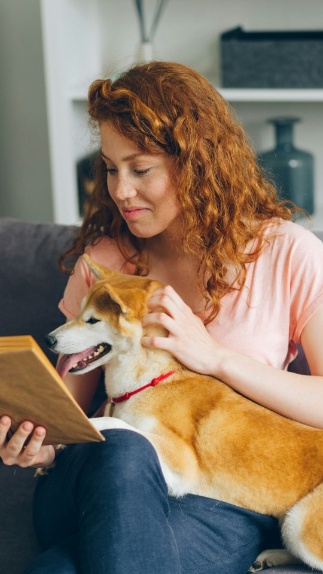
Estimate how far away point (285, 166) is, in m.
2.57
